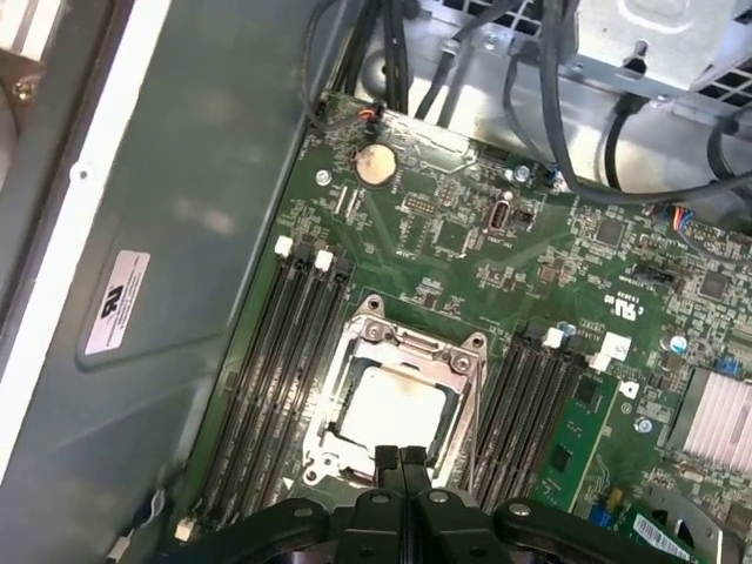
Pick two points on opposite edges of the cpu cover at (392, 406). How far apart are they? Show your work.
Actual span ~ 7.8 cm
Edge pixels: (323, 383), (469, 433)
Span in the image = sqrt((469 - 323)**2 + (433 - 383)**2) = 154 px
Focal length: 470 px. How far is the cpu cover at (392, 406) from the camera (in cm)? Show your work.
Depth = focal length * actual span / span in the image = 470 * 7.8 / 154 = 23.8 cm
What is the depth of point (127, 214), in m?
0.121
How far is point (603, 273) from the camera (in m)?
0.234
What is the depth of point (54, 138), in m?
0.090
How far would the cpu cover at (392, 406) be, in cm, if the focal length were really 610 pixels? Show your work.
Depth = focal length * actual span / span in the image = 610 * 7.8 / 154 = 30.9 cm
